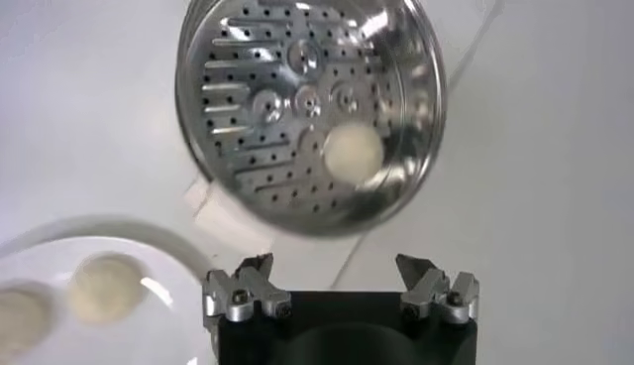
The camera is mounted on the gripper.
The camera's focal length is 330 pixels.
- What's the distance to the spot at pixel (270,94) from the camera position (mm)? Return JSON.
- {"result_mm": 370}
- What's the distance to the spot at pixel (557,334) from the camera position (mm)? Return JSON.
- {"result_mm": 860}
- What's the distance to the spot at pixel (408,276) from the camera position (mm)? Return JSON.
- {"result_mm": 191}
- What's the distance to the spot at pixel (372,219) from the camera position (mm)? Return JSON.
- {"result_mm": 344}
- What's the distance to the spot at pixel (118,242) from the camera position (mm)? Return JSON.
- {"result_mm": 414}
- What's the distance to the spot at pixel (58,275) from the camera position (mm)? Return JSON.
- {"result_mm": 399}
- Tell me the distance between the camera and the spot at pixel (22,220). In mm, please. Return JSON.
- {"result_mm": 390}
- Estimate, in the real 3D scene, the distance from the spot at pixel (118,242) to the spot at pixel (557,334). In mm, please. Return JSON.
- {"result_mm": 1050}
